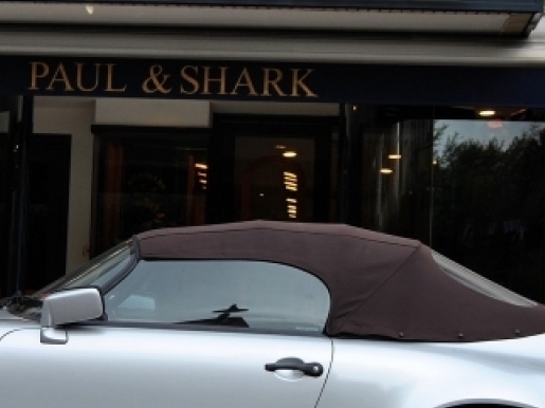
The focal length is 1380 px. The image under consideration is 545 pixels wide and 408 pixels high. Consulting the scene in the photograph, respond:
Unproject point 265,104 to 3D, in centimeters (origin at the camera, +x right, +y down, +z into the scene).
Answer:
(-7, -86, 1195)

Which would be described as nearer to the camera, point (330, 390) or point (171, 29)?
point (330, 390)

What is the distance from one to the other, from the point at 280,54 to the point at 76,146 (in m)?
2.10

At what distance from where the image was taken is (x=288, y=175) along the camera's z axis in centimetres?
1238

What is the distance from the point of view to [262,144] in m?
12.4

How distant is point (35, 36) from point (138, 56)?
2.81 ft

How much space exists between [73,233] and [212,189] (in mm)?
1295

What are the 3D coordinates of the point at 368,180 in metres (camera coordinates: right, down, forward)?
(0.82, -0.20, 11.84)

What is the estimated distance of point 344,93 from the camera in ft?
37.3

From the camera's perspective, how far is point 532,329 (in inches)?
246

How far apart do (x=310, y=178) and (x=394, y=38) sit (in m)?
1.67

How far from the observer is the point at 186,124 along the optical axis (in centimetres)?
1210

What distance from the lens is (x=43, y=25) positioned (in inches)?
442

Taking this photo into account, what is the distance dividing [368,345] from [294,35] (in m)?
5.62

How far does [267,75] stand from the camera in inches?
448

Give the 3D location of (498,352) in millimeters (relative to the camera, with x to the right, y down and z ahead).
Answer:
(984, 649, 6084)

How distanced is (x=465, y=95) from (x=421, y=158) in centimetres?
66

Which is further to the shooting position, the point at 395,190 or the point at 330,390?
the point at 395,190

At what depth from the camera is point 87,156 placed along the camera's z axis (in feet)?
39.8

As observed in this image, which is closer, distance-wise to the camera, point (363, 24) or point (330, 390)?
point (330, 390)

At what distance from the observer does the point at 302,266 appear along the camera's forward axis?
6.26 m
